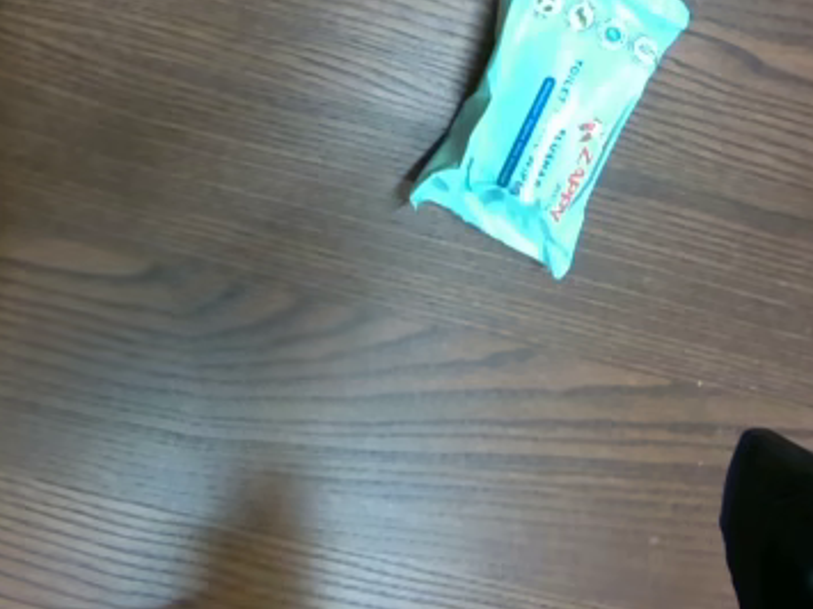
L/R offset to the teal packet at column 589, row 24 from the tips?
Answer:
Right: 10.9 centimetres
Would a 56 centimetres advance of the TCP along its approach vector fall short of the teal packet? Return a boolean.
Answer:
False
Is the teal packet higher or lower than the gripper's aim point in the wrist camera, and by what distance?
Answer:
Up: 0.7 centimetres
